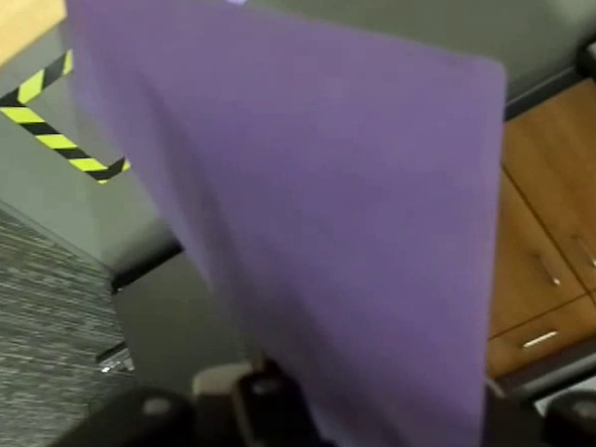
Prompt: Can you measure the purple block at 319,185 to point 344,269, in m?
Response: 0.014

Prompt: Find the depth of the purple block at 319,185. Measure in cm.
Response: 11.6

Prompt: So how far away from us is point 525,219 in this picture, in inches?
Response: 93.2

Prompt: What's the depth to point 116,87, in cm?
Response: 12.5

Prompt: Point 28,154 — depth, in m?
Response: 1.847

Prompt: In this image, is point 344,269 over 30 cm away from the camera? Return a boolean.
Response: False

